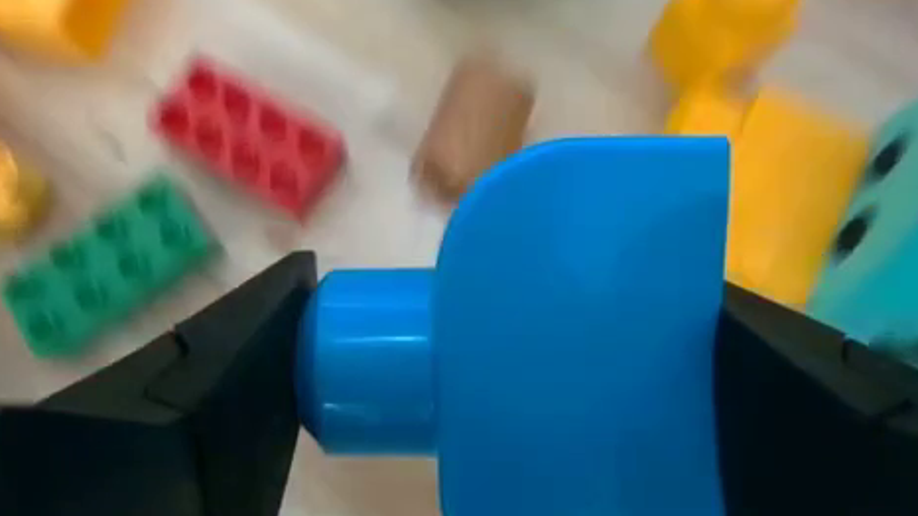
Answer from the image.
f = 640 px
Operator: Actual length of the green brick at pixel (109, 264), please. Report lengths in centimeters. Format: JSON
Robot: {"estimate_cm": 6.6}
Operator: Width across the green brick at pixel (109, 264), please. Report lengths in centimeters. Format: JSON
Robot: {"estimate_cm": 3.3}
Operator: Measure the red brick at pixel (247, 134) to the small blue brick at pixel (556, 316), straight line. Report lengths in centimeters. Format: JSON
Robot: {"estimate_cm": 16.6}
